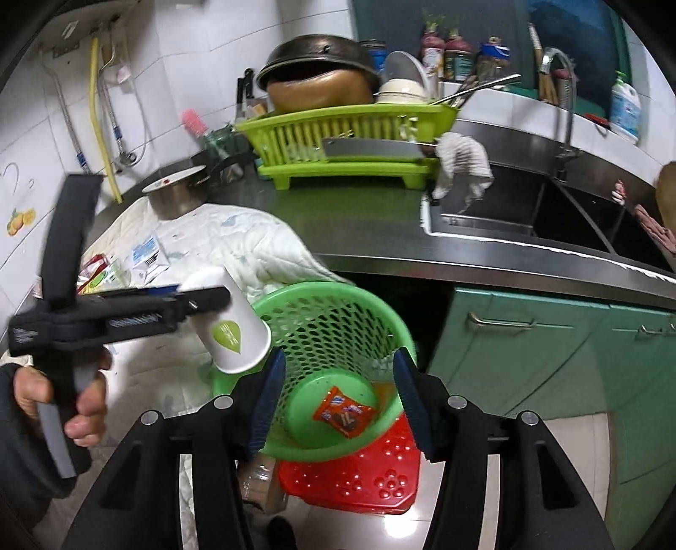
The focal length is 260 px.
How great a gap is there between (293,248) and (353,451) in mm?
283

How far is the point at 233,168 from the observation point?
2.210ft

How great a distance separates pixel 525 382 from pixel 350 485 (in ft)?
1.552

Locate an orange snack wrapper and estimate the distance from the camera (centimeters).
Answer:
(343, 413), 48.8 centimeters

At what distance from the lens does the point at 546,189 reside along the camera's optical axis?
0.553 metres

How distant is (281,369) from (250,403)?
33 mm

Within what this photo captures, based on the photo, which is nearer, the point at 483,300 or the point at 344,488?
the point at 483,300

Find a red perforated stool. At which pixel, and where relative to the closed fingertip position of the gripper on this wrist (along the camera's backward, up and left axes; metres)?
(358,478), offset (-0.269, -0.326, -0.041)

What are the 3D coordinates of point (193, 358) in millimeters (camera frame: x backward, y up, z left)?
(-288, -90, 183)

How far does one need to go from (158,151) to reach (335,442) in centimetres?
96.4

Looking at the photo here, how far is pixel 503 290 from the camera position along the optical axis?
0.334m

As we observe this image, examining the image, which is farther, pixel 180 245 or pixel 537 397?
pixel 537 397

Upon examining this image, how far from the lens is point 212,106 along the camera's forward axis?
0.642 m

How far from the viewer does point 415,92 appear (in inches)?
14.83

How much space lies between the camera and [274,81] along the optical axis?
0.389m

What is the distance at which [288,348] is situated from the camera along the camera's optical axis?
0.469m

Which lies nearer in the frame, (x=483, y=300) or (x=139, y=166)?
(x=483, y=300)

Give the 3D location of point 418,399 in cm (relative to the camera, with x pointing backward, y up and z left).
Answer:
(-8.5, -4.0, -2.9)

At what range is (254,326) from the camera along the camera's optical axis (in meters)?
0.220
